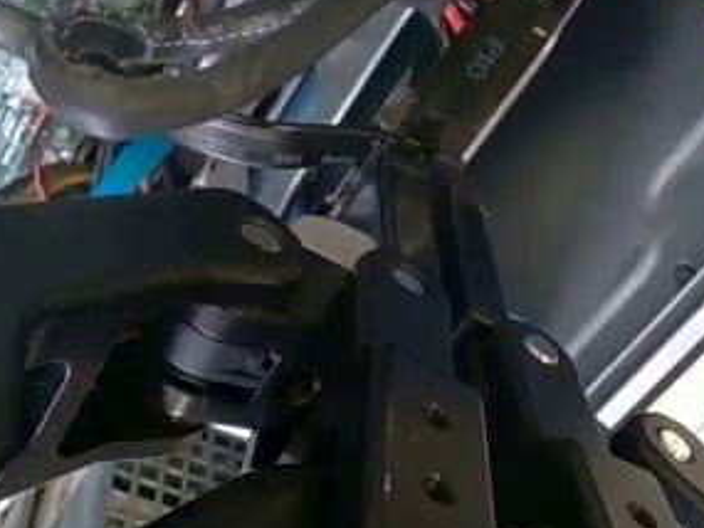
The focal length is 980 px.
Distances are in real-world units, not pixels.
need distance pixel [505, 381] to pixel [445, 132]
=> 5.1 centimeters
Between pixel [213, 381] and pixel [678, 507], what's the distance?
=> 5.4 centimeters
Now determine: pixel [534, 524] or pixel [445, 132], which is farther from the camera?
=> pixel [445, 132]
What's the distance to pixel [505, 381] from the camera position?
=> 11.4 centimeters
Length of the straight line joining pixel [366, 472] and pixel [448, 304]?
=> 4.2 centimeters
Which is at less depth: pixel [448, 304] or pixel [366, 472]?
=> pixel [366, 472]
